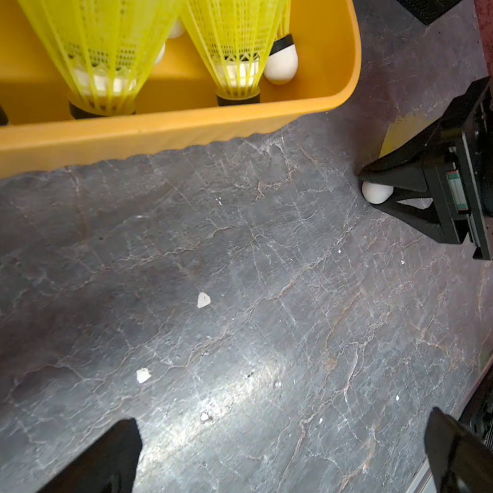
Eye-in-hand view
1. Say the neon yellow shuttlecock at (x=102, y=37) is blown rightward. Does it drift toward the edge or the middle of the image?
the middle
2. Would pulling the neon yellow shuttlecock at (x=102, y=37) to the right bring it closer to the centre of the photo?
yes
